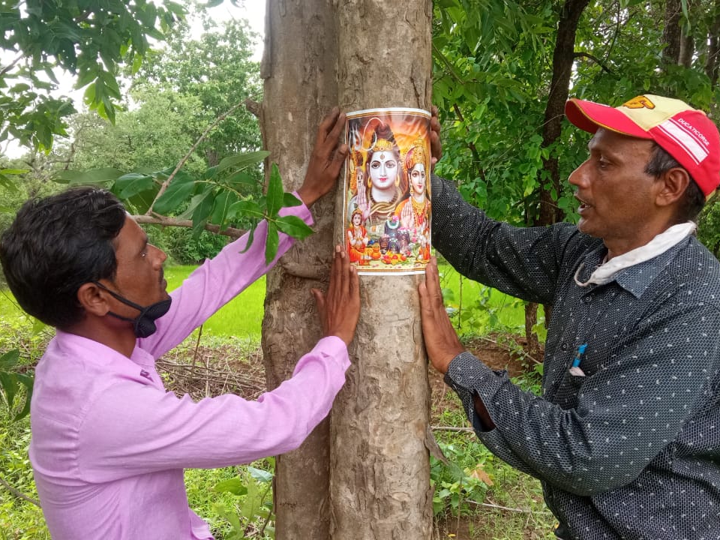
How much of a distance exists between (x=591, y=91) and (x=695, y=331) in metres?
3.15

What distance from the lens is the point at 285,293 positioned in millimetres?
1712

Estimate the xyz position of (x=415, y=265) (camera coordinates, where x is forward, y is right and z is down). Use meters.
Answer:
(1.46, 0.14, -0.01)

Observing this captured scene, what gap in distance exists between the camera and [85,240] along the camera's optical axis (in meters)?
1.34

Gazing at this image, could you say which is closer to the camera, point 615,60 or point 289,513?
point 289,513

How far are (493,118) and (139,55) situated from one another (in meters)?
2.77

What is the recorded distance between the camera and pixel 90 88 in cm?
280

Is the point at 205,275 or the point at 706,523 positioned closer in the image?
the point at 706,523

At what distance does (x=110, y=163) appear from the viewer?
53.0ft

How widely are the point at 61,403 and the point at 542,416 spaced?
3.62 ft

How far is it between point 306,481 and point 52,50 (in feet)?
5.88

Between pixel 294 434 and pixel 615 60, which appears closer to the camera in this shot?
pixel 294 434

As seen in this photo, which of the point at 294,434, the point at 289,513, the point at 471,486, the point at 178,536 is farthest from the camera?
the point at 471,486

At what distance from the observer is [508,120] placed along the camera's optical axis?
173 inches

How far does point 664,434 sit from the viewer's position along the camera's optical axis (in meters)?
1.30

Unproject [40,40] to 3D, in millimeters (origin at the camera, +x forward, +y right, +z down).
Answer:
(2123, -1177, -846)

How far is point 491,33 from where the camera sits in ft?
7.94

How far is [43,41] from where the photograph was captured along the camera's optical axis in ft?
6.96

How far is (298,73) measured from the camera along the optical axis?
1659mm

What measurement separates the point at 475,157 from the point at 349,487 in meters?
3.74

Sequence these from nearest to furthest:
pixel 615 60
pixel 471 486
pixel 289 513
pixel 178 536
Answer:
1. pixel 178 536
2. pixel 289 513
3. pixel 471 486
4. pixel 615 60

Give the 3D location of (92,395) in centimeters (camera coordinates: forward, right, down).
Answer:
(127, -59, 28)

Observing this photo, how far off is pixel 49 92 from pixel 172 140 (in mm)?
16034
